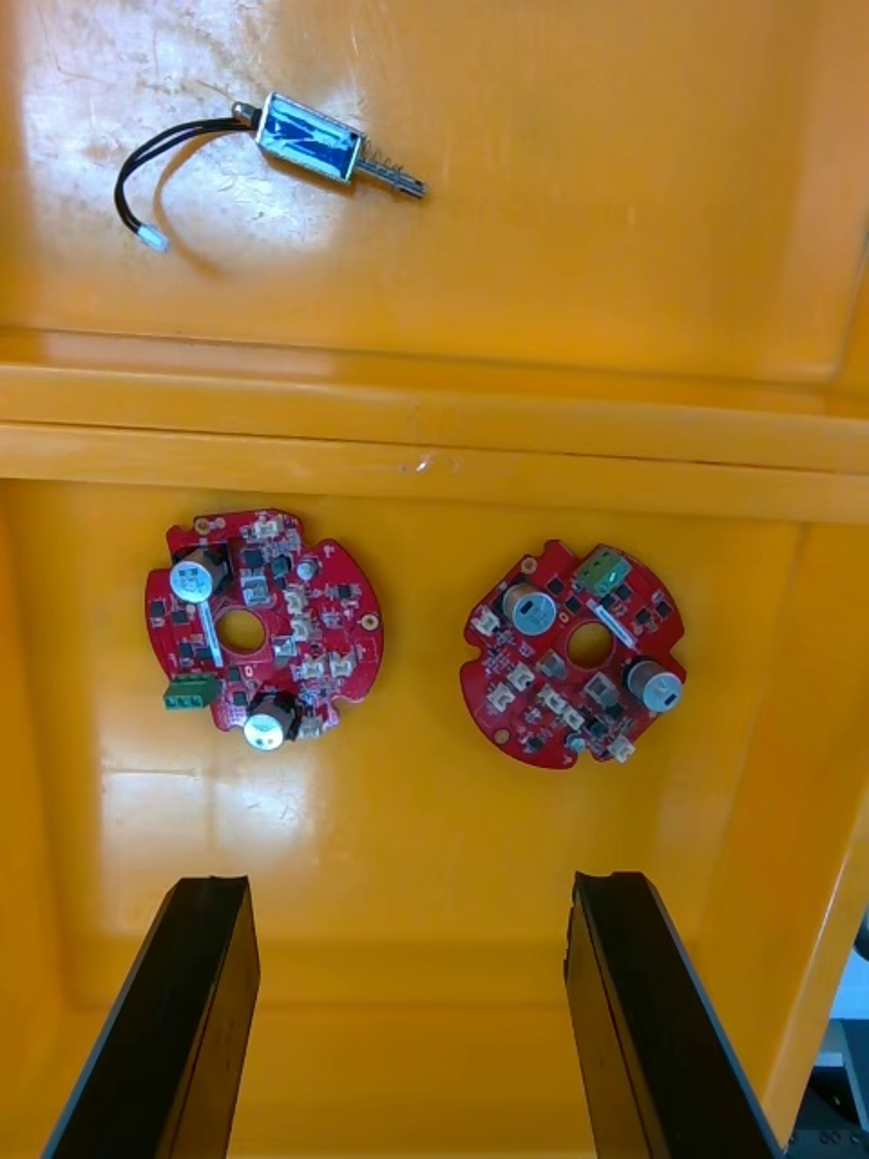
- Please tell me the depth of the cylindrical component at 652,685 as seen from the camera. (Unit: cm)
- roughly 26.9 centimeters
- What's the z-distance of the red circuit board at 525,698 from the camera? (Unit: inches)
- roughly 10.9 inches
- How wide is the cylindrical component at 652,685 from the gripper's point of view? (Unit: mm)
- roughly 21 millimeters
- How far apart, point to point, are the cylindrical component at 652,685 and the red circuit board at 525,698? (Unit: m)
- roughly 0.048 meters
